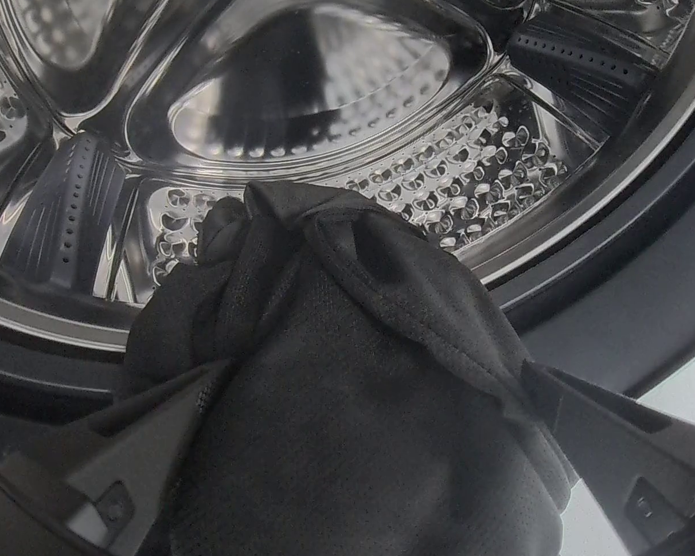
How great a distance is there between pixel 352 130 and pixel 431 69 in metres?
0.108

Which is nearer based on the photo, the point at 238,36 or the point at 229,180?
the point at 238,36

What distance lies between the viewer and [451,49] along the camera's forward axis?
232 mm

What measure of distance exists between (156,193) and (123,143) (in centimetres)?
5.6

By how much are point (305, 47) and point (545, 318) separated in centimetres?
25.4

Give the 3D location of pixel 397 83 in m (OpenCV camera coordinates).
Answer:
(0.049, -0.197, 0.260)

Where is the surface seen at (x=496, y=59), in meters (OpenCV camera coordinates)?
(0.161, -0.230, 0.241)

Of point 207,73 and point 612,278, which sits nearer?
point 612,278

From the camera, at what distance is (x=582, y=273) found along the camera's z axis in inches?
4.15

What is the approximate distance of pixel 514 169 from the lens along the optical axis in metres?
0.234

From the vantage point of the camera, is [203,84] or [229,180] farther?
[229,180]

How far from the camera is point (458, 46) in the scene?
229 millimetres

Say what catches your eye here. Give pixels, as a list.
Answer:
- black garment (339, 468)

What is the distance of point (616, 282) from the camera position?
0.095 m

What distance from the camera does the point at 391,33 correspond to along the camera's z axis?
204 mm

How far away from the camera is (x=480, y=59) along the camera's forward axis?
24.3cm

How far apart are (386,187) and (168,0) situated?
25.3cm

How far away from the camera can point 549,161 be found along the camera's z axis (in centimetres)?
21.1
